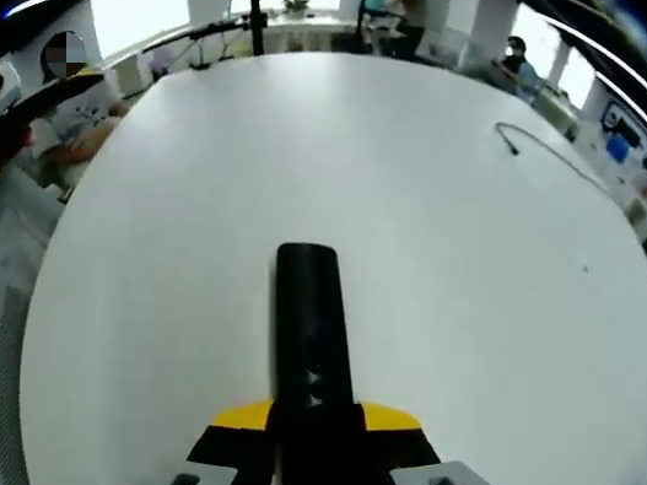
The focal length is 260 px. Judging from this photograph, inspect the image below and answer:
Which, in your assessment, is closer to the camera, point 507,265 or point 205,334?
point 205,334

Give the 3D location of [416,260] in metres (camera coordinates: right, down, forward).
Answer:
(0.065, 0.012, 0.172)

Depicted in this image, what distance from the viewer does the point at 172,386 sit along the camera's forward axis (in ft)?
0.368

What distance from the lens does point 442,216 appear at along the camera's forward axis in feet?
0.660

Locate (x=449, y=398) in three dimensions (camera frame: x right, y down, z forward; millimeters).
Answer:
(75, 87, 117)

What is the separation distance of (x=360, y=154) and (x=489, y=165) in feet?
0.565

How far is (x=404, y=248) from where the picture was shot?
0.178 metres

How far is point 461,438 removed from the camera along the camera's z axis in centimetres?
10.2

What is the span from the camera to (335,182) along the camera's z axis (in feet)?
0.704

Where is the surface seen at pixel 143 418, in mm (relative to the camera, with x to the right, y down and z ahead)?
(-105, 98, 97)

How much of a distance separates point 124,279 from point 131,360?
0.063m

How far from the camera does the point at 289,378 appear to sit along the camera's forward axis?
0.102 meters

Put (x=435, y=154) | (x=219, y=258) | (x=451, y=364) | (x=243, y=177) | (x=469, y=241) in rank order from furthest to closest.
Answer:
(x=435, y=154) > (x=243, y=177) > (x=469, y=241) > (x=219, y=258) > (x=451, y=364)

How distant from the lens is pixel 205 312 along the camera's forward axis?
0.141 meters

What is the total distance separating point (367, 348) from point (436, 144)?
0.252 m

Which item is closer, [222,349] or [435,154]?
[222,349]

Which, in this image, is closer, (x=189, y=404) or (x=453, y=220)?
(x=189, y=404)

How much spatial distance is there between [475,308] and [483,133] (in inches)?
12.39

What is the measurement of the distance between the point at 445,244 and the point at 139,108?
52.5 cm

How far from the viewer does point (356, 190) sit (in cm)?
20.9

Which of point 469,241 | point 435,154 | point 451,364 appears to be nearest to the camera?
point 451,364

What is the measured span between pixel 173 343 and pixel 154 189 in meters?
0.153

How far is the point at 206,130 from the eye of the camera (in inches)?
10.48
